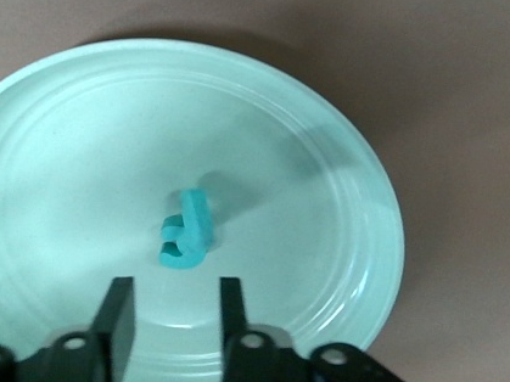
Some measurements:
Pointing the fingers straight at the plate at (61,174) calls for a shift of 5.1 centimetres left and 3.8 centimetres up.
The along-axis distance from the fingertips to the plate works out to 4.1 centimetres.
